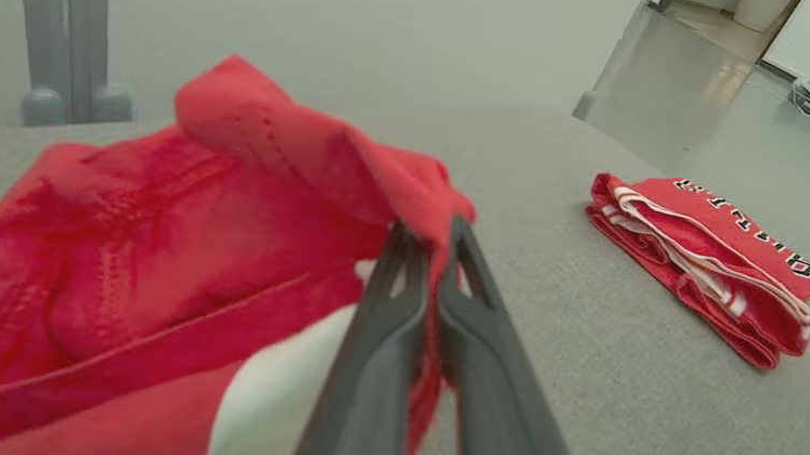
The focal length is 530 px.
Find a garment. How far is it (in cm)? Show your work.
Location: (734, 273)
Endpoints: (636, 183), (808, 337)
Apparent span = sqrt((808 - 636)**2 + (337 - 183)**2) = 231 px
Actual span ~ 17.8 cm
Depth = focal length * actual span / apparent span = 530 * 17.8 / 231 = 40.8 cm
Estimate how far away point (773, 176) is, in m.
1.97
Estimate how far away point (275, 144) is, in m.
0.12
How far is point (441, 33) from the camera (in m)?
0.84
